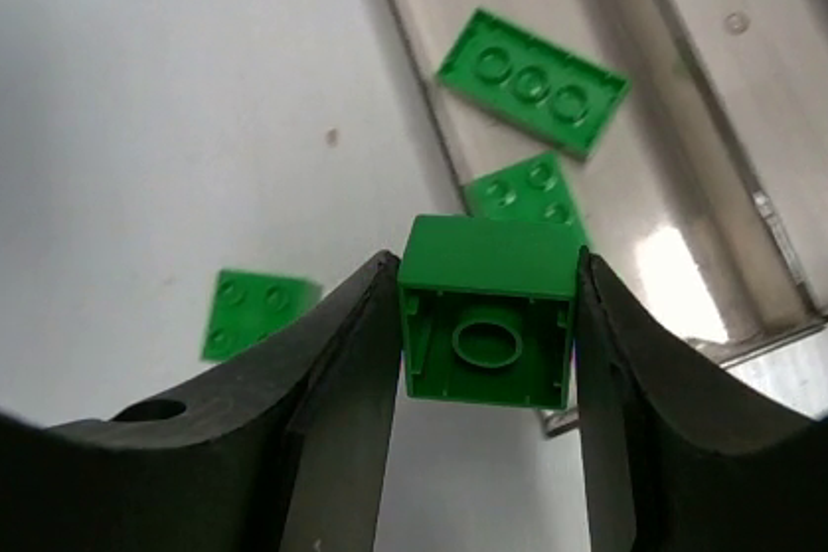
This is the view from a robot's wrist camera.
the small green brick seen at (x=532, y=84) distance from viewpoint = 284 mm
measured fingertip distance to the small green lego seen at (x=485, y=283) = 16 mm
